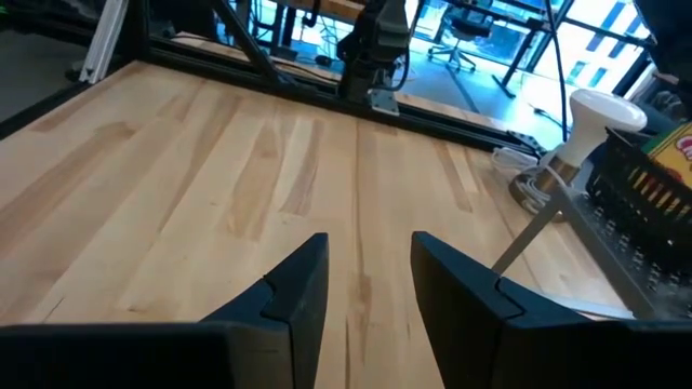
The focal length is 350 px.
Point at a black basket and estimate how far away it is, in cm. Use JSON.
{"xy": [642, 198], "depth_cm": 23.8}
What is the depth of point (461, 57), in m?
3.687
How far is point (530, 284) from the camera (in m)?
0.400
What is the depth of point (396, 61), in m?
0.581
